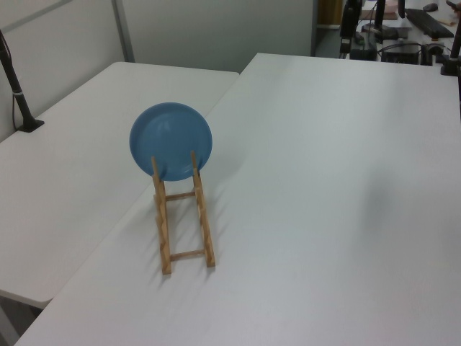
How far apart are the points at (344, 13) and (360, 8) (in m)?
0.058
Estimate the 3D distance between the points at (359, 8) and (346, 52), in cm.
9.4
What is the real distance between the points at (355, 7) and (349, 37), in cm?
6.2
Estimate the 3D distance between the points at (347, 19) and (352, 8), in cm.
2.8
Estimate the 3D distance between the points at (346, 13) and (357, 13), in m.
0.050
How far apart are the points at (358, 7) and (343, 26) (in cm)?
6.3
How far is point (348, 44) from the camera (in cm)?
96.7
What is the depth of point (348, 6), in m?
0.934
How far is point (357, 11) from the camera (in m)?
0.950
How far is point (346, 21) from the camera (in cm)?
92.4
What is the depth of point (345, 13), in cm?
91.6
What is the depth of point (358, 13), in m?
0.949
